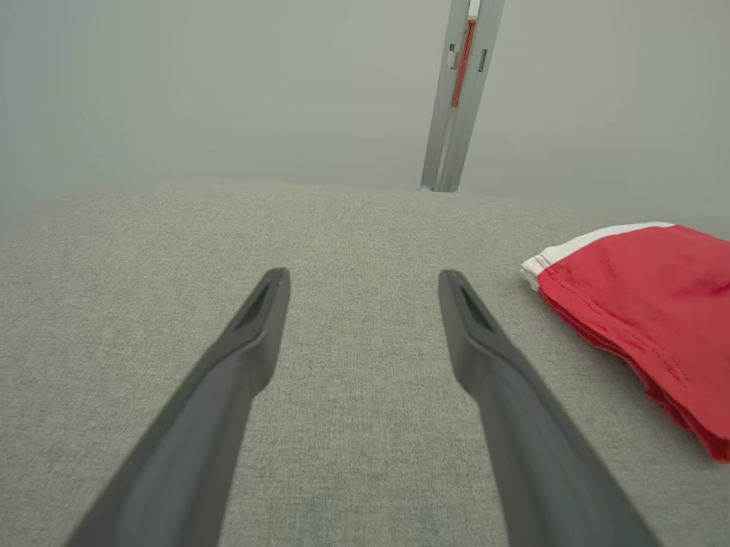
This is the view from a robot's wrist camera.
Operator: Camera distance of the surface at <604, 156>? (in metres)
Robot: The depth is 0.738 metres.
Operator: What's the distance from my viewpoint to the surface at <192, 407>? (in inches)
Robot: 2.5 inches.
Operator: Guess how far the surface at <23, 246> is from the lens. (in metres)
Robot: Estimated at 0.302 metres.
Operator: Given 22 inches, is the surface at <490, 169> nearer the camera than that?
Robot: Nope.
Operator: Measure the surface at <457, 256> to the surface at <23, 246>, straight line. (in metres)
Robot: roughly 0.375 metres
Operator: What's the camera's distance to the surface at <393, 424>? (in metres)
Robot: 0.196 metres or so.
